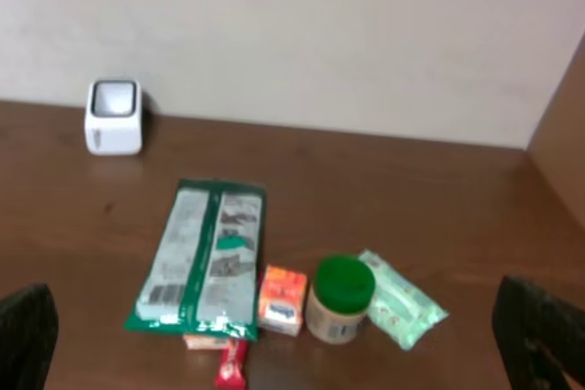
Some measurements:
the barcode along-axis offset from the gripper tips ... 0.308 m
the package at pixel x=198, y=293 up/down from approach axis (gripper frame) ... 0.269 m down
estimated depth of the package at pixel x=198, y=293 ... 0.489 m
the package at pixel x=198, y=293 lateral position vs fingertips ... 0.080 m to the left
